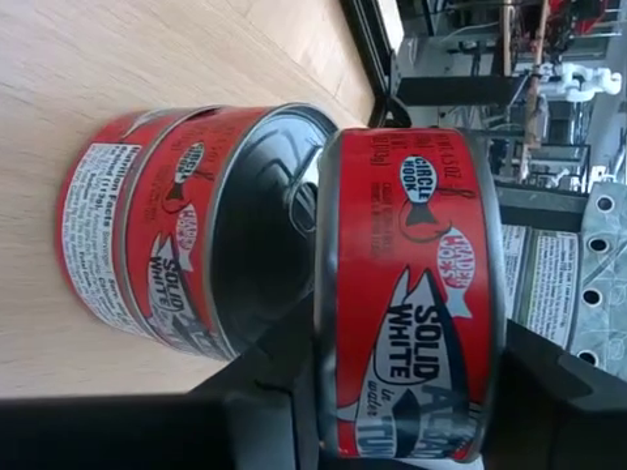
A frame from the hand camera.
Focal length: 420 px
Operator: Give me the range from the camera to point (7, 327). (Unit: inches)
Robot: 4.9 in
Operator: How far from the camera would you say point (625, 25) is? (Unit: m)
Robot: 3.655 m
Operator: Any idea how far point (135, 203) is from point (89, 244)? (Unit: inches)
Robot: 0.8 in
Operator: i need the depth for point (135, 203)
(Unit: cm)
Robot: 12.0 cm
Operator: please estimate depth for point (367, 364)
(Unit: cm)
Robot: 7.6 cm
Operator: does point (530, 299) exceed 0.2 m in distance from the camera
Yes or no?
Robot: yes
